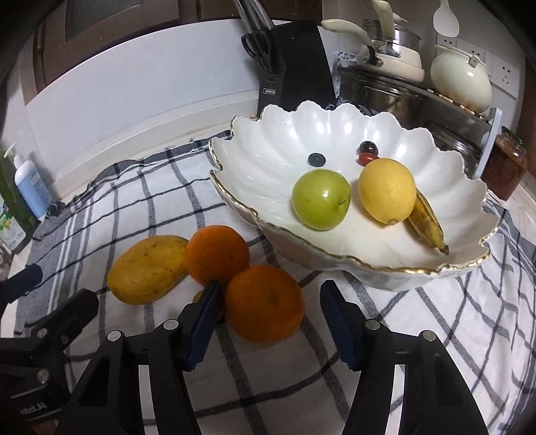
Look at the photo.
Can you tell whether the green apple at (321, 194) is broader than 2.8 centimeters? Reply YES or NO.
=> YES
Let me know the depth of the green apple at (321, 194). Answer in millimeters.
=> 145 millimeters
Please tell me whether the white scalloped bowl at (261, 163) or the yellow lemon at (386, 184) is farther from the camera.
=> The white scalloped bowl
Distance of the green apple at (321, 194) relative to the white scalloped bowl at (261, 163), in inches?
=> 3.9 inches
